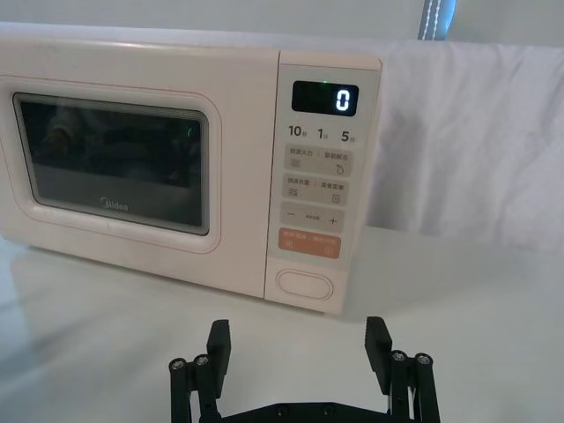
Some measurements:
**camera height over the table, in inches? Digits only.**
9

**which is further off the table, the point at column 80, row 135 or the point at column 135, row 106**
point at column 135, row 106

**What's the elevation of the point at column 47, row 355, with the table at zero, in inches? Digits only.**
0

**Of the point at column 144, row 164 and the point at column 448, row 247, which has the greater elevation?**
point at column 144, row 164

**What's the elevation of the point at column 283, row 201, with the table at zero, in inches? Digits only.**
5

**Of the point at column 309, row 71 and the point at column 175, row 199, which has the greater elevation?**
point at column 309, row 71

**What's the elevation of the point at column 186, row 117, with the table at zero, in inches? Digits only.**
7

